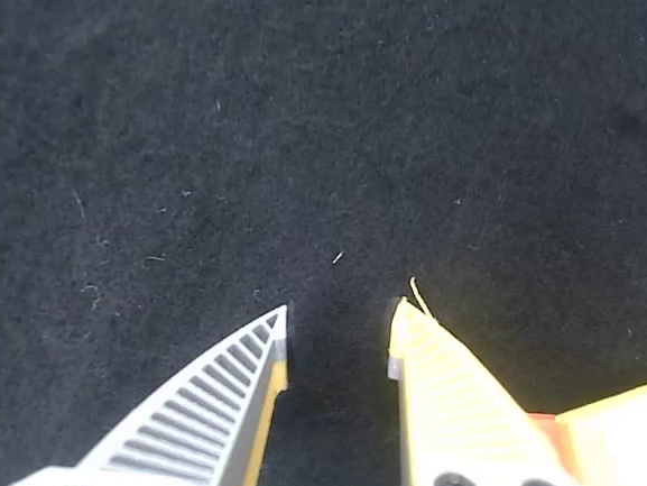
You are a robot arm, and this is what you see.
Q1. the depth at the spot at [491, 266]? Tell me briefly.
A1. About 15.4cm.

Q2. Roughly how far is the spot at [221, 82] from the spot at [571, 287] in the actual scene? Tell me briefly.
A2. roughly 12.1cm

Q3. Camera-to-spot at [438, 12] range? Tell me briefly.
A3. Approximately 15.9cm.

Q4. the spot at [410, 167] further than 6.3cm from cam
Return a boolean.
A4. true

